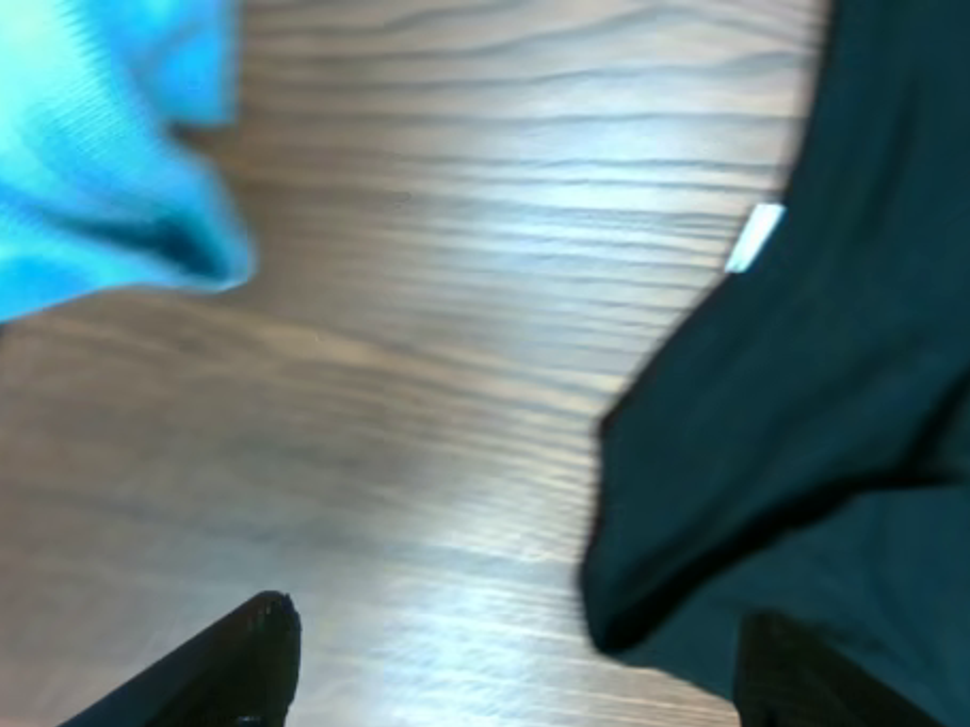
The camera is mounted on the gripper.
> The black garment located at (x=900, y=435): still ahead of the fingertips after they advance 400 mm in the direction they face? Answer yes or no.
no
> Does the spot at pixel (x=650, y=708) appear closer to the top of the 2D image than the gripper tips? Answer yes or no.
No.
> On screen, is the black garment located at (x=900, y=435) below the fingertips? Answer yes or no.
No.
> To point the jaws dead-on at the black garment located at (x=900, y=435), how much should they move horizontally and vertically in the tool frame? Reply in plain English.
To center the black garment located at (x=900, y=435) on the tool axis, the gripper moves 14.3 cm to the right and 5.9 cm down.
